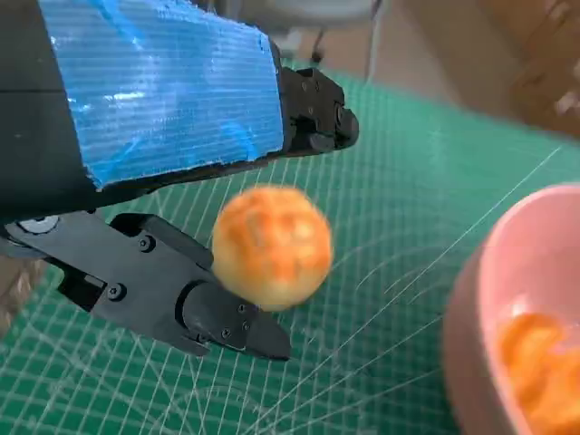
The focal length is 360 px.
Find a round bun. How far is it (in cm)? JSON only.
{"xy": [273, 237], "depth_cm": 18.6}
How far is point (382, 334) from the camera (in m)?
0.229
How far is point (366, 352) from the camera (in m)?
0.221
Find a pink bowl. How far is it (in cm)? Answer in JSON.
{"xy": [524, 269], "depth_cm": 21.6}
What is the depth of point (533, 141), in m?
0.378
